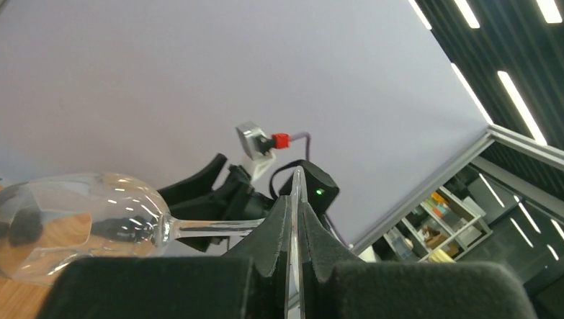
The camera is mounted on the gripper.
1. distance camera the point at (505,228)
Roughly 3881 mm from the viewpoint.
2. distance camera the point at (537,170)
Roughly 3621 mm from the viewpoint.
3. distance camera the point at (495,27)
Roughly 2359 mm from the viewpoint.
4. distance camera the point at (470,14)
Roughly 2483 mm from the viewpoint.
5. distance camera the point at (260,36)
Roughly 704 mm from the viewpoint.
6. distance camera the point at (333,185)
Roughly 424 mm from the viewpoint.
